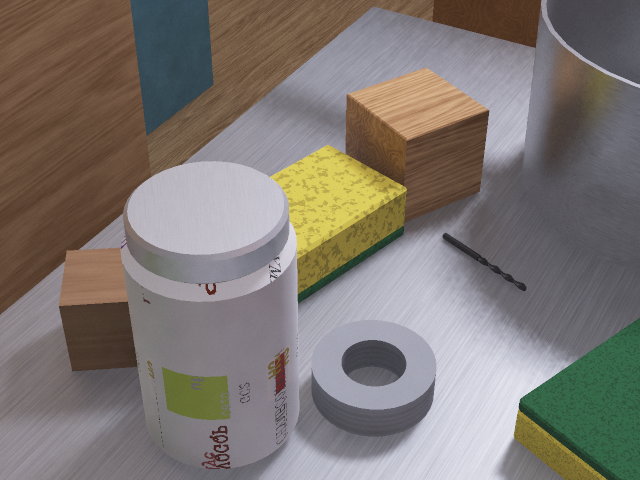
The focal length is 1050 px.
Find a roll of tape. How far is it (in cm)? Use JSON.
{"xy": [373, 402], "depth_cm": 49.3}
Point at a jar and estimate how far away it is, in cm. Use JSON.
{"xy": [214, 311], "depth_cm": 41.8}
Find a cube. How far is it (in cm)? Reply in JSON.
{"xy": [419, 138], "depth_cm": 59.8}
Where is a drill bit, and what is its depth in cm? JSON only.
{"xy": [482, 260], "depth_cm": 60.1}
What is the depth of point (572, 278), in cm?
59.2
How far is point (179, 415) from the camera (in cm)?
46.0
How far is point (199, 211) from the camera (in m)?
0.427
